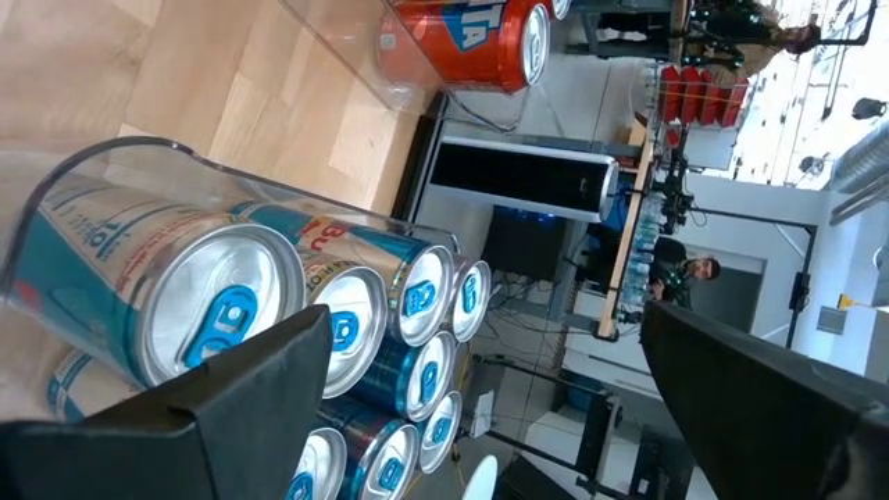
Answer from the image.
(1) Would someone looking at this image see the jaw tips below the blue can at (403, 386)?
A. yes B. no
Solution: B
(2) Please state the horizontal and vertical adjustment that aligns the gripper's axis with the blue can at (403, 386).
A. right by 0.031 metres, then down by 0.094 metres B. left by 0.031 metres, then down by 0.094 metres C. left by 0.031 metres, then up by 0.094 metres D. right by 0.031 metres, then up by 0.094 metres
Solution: B
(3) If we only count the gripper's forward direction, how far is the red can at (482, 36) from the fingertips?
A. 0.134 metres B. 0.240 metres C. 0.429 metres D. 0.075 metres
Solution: B
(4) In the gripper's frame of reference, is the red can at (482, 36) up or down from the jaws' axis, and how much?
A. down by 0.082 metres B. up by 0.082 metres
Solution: B
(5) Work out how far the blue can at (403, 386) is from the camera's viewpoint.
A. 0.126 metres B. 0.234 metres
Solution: B
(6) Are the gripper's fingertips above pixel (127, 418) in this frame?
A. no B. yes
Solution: B
